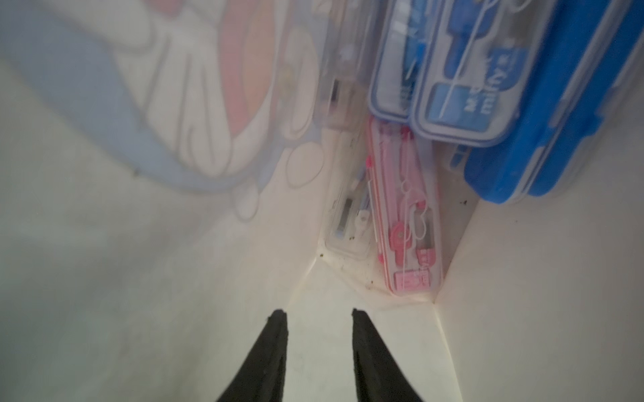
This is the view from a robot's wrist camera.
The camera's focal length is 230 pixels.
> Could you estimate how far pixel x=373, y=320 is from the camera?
It's roughly 22.4 centimetres from the lens.
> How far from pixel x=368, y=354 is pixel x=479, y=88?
approx 12.5 centimetres
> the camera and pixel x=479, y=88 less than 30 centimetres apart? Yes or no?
Yes.
